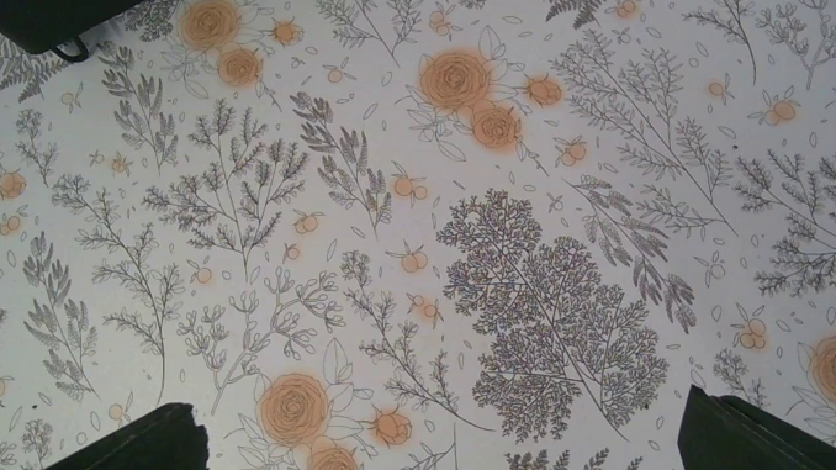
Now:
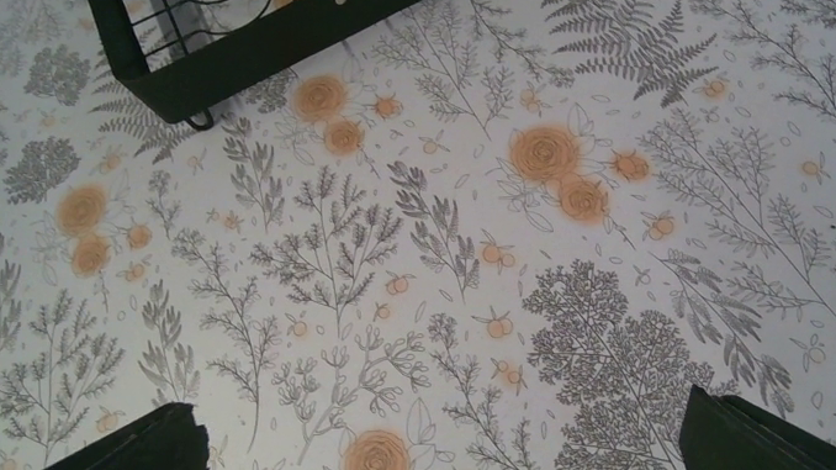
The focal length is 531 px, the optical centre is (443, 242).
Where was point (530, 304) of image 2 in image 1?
[445, 236]
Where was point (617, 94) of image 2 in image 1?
[529, 15]
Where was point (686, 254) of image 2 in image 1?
[598, 179]
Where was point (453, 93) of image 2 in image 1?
[357, 15]
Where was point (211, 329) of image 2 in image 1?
[105, 282]
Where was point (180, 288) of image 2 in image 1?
[66, 239]
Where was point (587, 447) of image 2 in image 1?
[504, 373]
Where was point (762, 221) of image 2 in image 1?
[670, 143]
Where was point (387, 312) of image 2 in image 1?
[297, 253]
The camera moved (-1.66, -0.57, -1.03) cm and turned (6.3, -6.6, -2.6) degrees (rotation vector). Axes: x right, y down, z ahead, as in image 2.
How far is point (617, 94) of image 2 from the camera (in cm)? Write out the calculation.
Match in image 1: (529, 15)
Lens distortion: small
Without the rotation = (529, 15) rotated by (-6.3, 6.6, 2.6) degrees = (597, 82)
Shift in x = 597 − 617 = -20 px
Pixels from centre = 597 − 443 = 154 px
Depth = (focal length × move right − pixels from centre × move ahead) ÷ shift = (531 × (-1.66) − 154 × (-1.03)) ÷ (-20) = (-881.46 − (-158.62)) ÷ (-20) = -722.84 ÷ (-20) = 36.1 cm
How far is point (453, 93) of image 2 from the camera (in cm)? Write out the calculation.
Match in image 1: (357, 15)
Lens distortion: small
Without the rotation = (357, 15) rotated by (-6.3, 6.6, 2.6) degrees = (430, 81)
Shift in x = 430 − 453 = -23 px
Pixels from centre = 430 − 443 = -13 px
Depth = (focal length × move right − pixels from centre × move ahead) ÷ shift = (531 × (-1.66) − (-13) × (-1.03)) ÷ (-23) = (-881.46 − 13.39) ÷ (-23) = -894.85 ÷ (-23) = 38.9 cm
